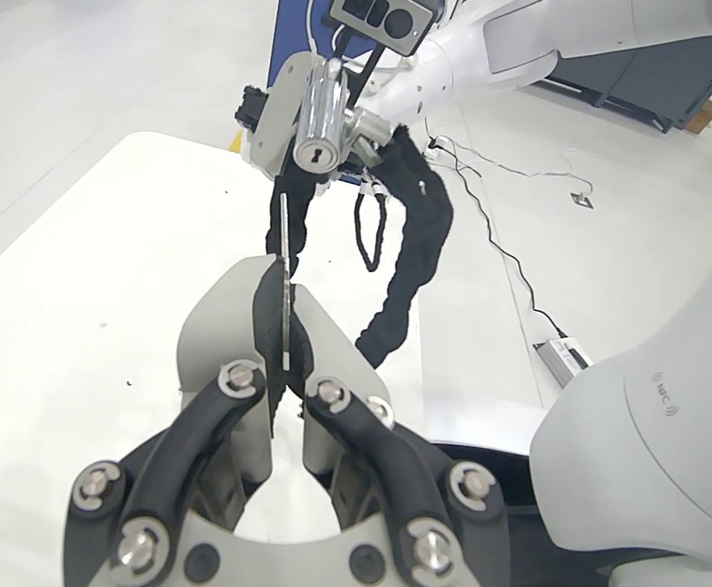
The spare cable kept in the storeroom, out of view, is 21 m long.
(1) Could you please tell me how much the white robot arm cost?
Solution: I can't tell what it cost from the photo.
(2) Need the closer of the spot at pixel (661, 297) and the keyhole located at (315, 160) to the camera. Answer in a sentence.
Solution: From the camera's viewpoint, the closer of the spot at pixel (661, 297) and the keyhole located at (315, 160) is the keyhole located at (315, 160).
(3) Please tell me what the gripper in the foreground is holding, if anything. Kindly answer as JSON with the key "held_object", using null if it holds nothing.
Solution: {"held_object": "thin metal key, seen edge-on"}
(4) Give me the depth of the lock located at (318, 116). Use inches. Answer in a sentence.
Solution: From where the picture was taken, the lock located at (318, 116) is about 5.7 inches away.
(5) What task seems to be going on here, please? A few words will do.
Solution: Inserting a key into a lock
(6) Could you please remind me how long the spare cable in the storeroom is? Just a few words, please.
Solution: 21 m long
